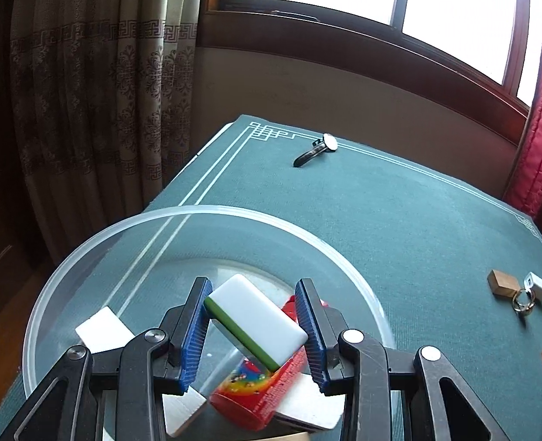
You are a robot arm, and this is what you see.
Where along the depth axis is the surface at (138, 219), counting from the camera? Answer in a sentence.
It's 18.6 centimetres away.
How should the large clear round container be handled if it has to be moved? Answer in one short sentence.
Grip it by the rim and keep it level so nothing spills out.
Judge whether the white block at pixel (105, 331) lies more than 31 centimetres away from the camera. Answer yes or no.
no
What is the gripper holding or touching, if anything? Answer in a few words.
a white block with a green side
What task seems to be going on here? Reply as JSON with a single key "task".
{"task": "moving small objects into or out of a clear bowl"}
